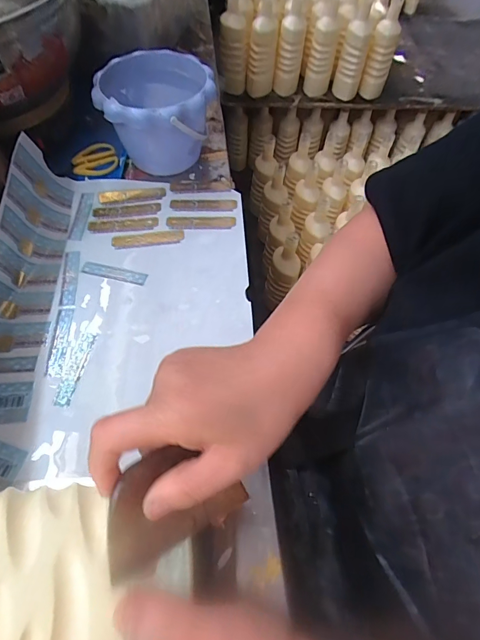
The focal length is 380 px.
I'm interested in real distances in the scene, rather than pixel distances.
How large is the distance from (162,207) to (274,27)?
896 mm

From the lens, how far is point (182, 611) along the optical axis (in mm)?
205

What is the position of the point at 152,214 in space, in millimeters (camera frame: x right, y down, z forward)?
(-119, -144, 525)

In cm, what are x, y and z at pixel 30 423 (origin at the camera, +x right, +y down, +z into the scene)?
(-20.6, 10.2, 37.8)

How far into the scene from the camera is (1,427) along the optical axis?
0.38m

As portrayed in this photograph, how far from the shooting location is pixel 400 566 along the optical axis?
23.5 cm

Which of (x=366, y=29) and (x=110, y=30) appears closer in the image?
(x=110, y=30)

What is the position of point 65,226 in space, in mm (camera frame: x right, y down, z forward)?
(-231, -123, 508)

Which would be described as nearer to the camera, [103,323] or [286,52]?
[103,323]

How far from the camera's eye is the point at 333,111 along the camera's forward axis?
1.26m

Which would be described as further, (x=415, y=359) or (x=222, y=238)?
(x=222, y=238)

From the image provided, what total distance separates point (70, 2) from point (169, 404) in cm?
52.1

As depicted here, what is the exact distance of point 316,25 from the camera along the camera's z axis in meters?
1.11

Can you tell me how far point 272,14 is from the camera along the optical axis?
111.1cm

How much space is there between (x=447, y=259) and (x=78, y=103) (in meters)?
0.59

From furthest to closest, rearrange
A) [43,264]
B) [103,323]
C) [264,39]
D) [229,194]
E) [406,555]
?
[264,39] > [229,194] > [43,264] > [103,323] > [406,555]

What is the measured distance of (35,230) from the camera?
0.48 meters

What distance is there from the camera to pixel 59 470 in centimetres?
35.6

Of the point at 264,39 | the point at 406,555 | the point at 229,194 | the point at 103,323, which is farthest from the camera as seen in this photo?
the point at 264,39

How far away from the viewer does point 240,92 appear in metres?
1.17

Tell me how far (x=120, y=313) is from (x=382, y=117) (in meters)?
1.24

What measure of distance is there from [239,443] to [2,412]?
11.52 inches

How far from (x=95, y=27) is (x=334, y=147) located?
0.89m
